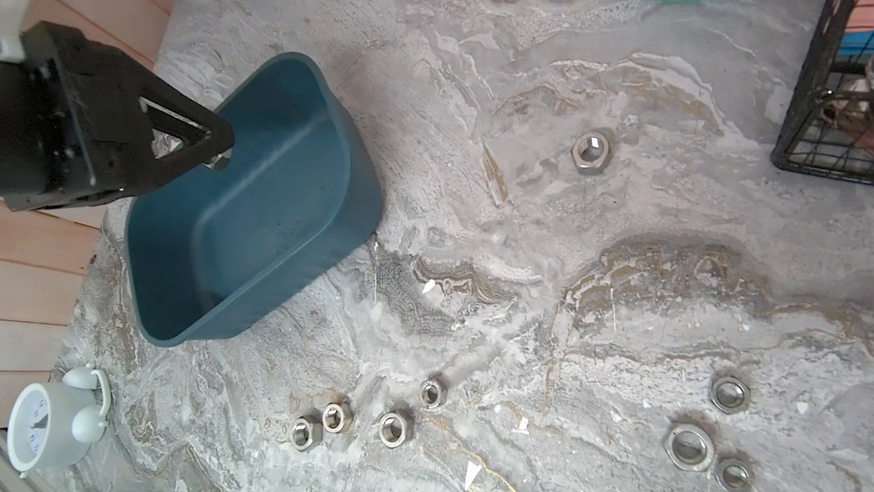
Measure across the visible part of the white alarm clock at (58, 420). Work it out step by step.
Actual span ≈ 8.8 cm
Opposite edges: (49, 382), (70, 464)
Apparent span = √((70 − 49)² + (464 − 382)²) = 85 px
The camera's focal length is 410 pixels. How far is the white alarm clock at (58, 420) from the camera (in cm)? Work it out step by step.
Depth = focal length × actual span / apparent span = 410 × 8.8 / 85 = 42.4 cm
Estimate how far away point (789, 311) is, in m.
0.231
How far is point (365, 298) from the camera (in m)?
0.347
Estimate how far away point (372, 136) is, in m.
0.373
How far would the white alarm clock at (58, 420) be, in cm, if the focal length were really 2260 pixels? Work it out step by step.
Depth = focal length × actual span / apparent span = 2260 × 8.8 / 85 = 234.0 cm
